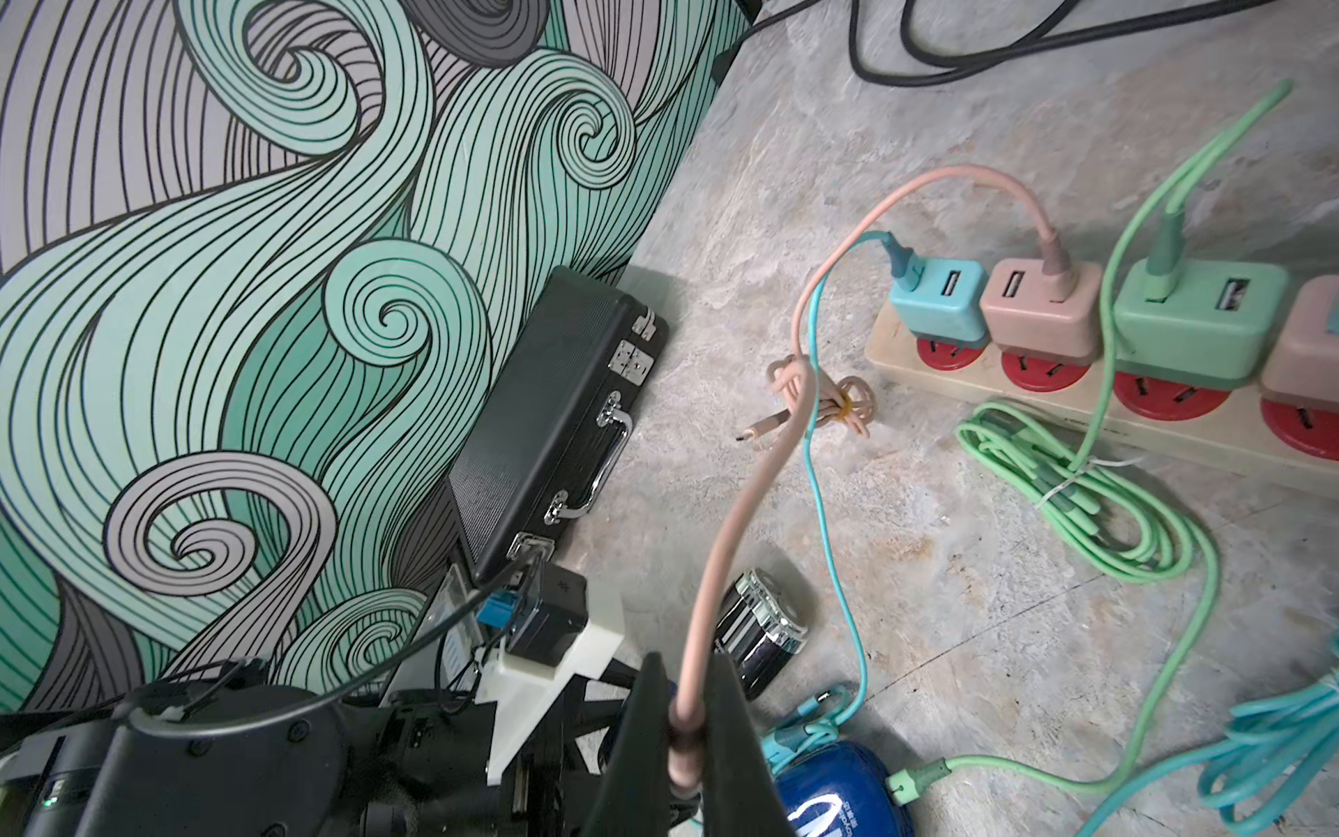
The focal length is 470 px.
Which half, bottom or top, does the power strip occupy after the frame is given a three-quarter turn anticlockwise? bottom
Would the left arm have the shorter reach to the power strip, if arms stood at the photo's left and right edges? no
